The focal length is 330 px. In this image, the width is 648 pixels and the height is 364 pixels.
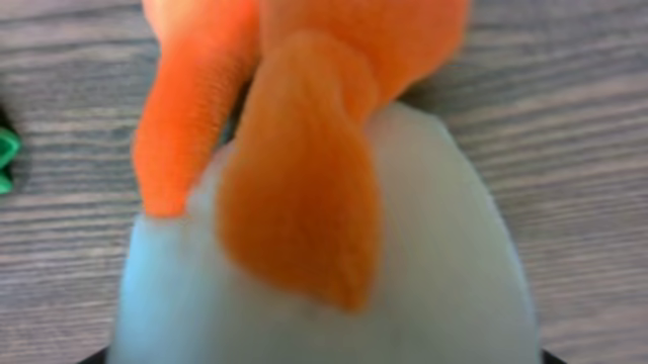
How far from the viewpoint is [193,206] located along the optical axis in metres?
0.07

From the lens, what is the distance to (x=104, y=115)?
91mm

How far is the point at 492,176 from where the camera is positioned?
0.10 metres

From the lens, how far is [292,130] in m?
0.07

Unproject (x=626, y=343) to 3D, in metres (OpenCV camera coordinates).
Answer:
(0.113, 0.061, 0.121)

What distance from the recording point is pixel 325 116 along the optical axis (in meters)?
0.07

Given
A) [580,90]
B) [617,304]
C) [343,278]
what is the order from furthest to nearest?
[617,304] → [580,90] → [343,278]

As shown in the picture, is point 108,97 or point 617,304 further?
point 617,304

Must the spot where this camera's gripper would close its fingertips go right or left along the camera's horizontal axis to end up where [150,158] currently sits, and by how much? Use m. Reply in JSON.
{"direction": "left", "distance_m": 0.039}

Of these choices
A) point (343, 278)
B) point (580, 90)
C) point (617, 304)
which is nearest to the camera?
point (343, 278)

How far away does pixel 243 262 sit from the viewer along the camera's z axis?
0.216 feet

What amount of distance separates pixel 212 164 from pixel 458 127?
0.214 feet

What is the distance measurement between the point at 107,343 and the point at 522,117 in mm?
165

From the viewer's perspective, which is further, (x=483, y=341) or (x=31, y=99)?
(x=31, y=99)

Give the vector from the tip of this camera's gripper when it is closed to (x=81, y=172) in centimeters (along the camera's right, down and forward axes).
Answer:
(-7.2, -3.7, 0.3)

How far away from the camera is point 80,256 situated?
110mm

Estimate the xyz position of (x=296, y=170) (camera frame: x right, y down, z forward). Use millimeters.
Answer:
(-5, -2, 64)

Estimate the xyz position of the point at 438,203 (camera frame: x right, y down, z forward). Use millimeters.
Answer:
(26, 5, 72)

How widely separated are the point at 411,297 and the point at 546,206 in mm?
64

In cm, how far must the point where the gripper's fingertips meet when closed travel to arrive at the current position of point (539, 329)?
8.7

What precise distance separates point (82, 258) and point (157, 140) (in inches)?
2.65

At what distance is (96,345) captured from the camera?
127mm

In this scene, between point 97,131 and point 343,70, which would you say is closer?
point 343,70

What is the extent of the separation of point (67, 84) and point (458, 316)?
0.11m

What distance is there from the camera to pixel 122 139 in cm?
9.3

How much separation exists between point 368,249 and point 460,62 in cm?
5.4

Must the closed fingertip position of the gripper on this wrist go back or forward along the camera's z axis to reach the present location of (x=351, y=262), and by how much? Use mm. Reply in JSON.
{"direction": "back", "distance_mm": 31}
